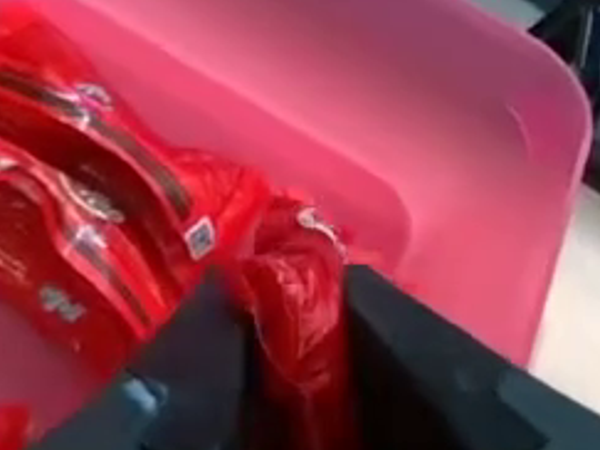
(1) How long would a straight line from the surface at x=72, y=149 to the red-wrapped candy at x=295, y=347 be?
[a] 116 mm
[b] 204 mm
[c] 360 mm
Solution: a
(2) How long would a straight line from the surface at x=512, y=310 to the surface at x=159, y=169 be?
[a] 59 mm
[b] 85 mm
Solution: b
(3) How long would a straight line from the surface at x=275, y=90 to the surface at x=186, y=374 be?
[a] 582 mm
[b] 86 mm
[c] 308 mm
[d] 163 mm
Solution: d
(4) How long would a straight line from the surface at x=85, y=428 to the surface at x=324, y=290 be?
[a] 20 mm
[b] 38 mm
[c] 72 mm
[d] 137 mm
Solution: b
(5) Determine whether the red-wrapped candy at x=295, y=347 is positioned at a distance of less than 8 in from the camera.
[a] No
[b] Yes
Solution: b
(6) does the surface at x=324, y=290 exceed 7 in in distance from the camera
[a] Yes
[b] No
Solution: b
